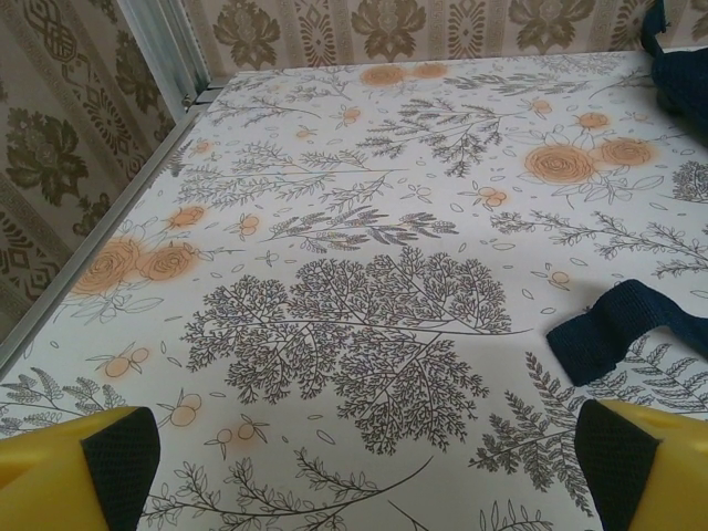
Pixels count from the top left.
- L/R offset to the navy fabric located at (x=593, y=342) from the tips?
- right: 0.093 m
- With 0.03 m more along my pointing direction, would I still be short of the navy fabric located at (x=593, y=342)? Yes or no?
- yes
